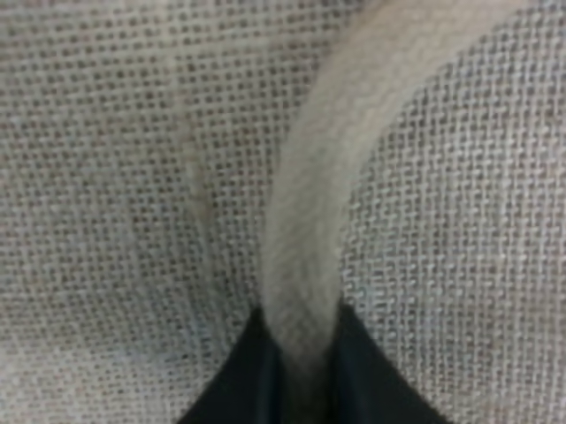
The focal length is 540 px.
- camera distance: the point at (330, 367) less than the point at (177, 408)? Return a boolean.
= True
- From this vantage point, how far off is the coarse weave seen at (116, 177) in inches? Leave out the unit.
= 4.2
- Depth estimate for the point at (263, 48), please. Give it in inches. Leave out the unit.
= 3.8
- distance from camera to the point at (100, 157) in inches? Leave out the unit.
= 4.1
